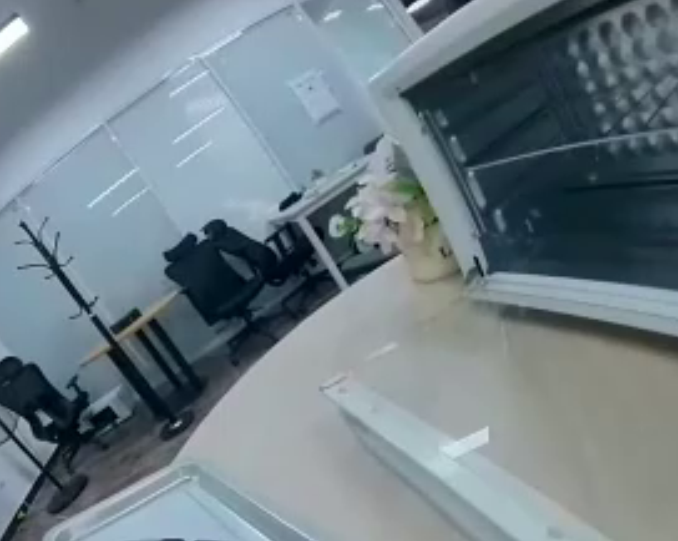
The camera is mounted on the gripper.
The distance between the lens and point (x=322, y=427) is 38cm.
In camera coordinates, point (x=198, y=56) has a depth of 351cm.
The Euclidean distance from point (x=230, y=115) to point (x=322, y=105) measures 93cm.
